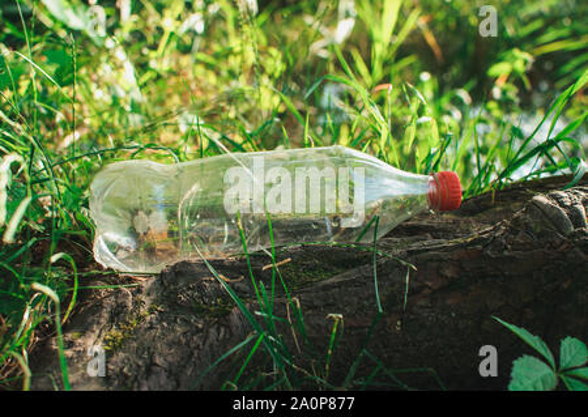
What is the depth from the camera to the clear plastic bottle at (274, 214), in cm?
96.0
